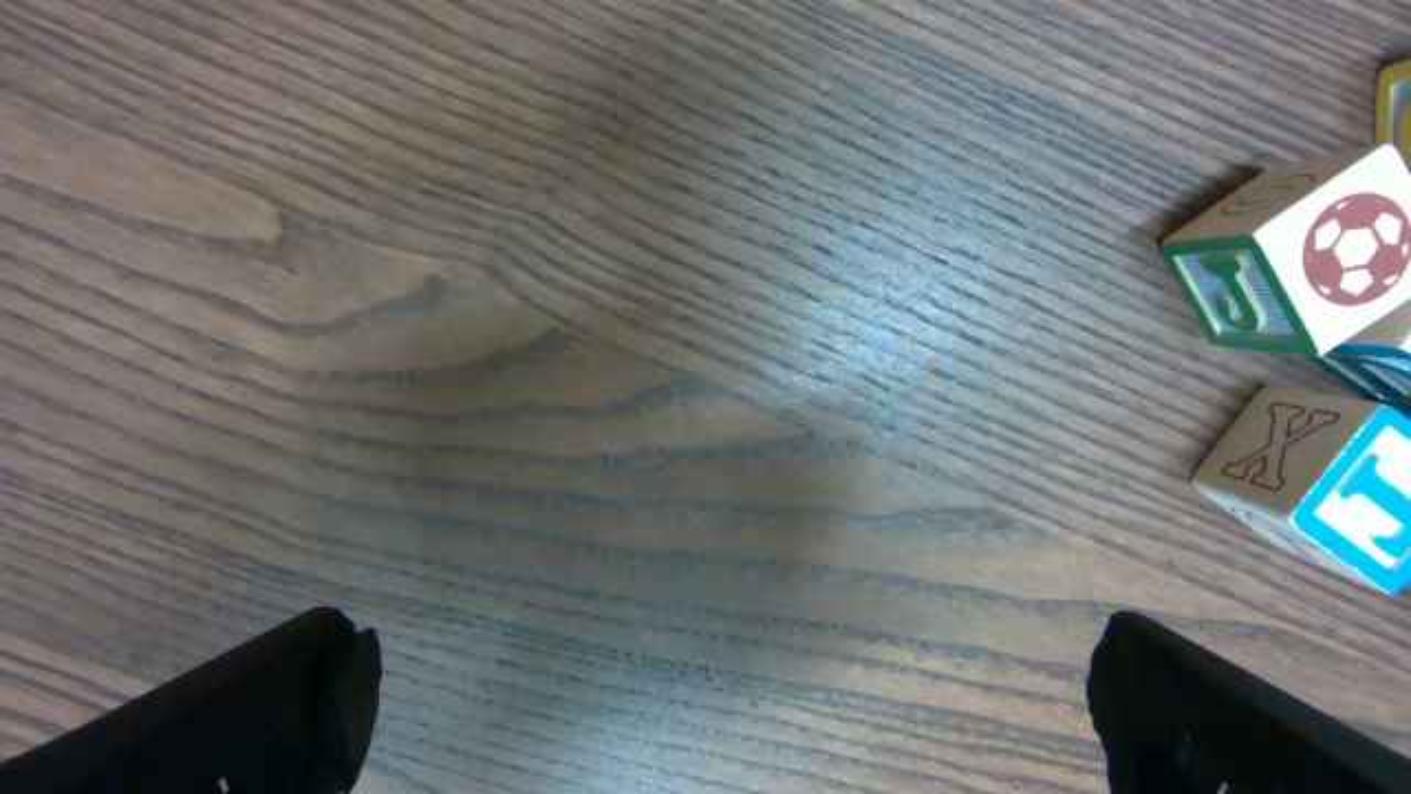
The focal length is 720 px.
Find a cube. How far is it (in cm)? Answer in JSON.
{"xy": [1290, 261], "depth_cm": 13.7}
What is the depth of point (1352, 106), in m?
0.162
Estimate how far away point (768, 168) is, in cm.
16.3
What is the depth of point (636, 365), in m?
0.168
